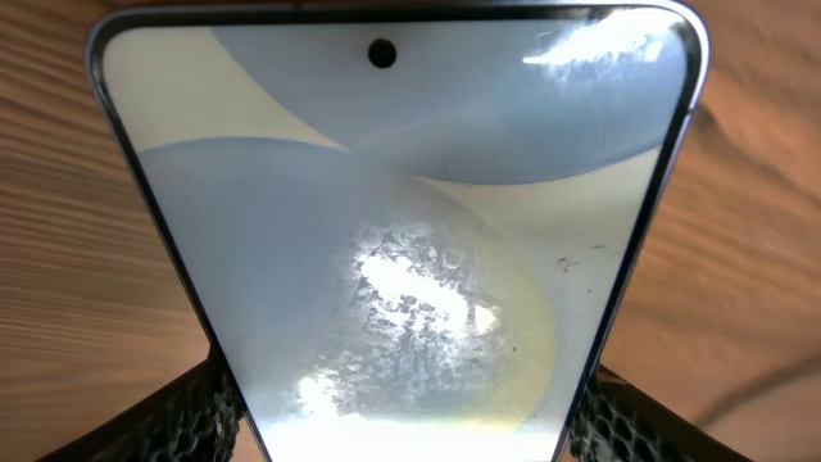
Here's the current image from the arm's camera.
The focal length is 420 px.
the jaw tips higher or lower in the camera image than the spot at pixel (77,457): higher
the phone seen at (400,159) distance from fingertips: 0.056 m
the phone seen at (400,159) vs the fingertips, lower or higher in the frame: higher
